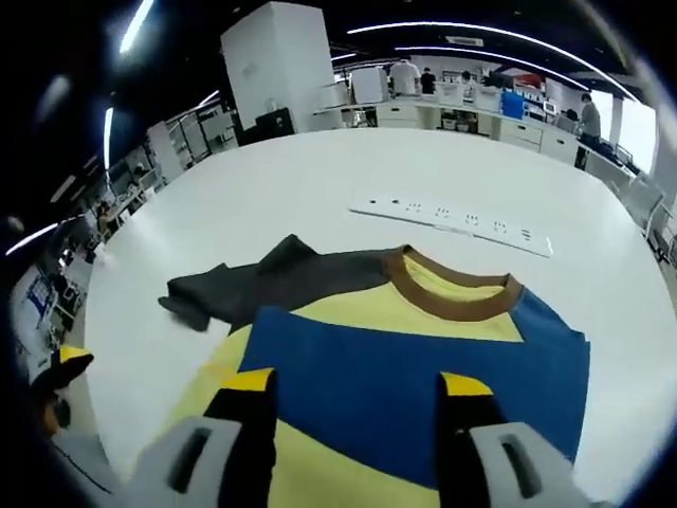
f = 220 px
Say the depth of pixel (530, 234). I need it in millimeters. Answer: Around 231 mm
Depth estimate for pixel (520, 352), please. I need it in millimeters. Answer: Around 135 mm
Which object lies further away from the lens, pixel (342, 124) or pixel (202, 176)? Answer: Pixel (342, 124)
